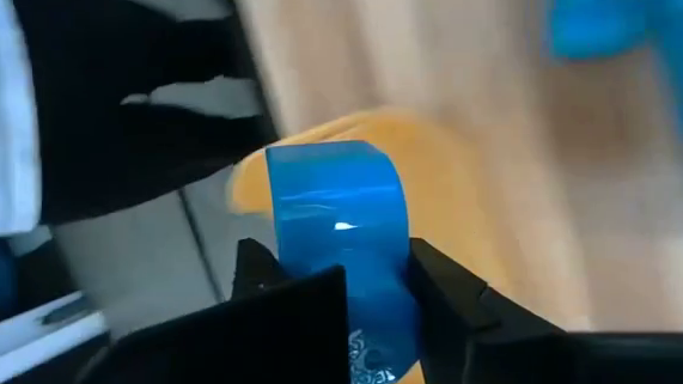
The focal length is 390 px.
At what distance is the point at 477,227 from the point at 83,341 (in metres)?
2.846

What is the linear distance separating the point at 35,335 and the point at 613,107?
9.686 feet

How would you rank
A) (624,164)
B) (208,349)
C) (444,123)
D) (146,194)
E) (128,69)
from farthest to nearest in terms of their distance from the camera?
1. (146,194)
2. (128,69)
3. (444,123)
4. (624,164)
5. (208,349)

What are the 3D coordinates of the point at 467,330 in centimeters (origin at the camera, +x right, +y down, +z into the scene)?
(2.0, 2.2, 6.0)

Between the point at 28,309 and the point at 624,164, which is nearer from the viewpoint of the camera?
the point at 624,164

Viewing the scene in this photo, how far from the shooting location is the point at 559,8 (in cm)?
15.5

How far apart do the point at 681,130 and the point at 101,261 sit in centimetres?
262.6

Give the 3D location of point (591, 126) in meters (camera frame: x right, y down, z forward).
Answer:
(0.129, -0.034, 0.193)

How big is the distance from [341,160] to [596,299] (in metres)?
0.196

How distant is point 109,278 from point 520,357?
8.629 ft

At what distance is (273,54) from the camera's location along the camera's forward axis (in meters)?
0.299

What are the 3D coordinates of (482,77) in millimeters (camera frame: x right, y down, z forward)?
(81, -66, 217)

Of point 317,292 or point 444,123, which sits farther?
point 444,123

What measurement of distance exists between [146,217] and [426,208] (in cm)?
187.9

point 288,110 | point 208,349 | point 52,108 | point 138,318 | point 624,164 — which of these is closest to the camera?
point 208,349

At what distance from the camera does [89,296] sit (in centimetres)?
250.6

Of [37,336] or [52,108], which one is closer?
[52,108]

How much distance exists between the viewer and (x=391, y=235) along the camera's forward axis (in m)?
0.090

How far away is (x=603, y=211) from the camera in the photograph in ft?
0.652

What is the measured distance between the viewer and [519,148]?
21.5cm

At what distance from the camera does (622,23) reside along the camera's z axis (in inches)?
5.86

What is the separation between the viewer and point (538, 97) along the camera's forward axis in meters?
0.203

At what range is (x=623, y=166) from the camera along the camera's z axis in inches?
7.43
